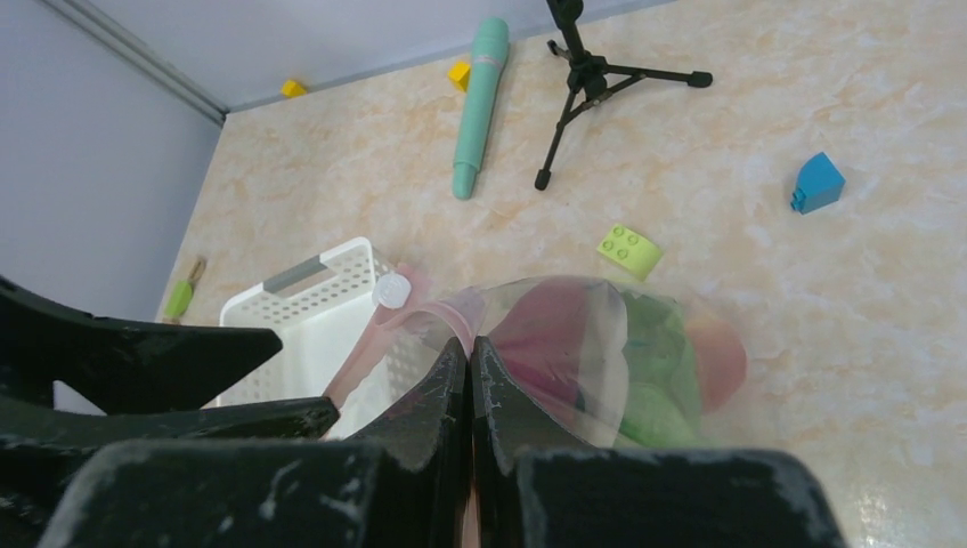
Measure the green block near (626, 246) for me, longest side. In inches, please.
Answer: Approximately 1.9 inches
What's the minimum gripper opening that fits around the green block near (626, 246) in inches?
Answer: Approximately 1.3 inches
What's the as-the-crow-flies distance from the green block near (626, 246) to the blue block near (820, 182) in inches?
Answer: Approximately 6.2 inches
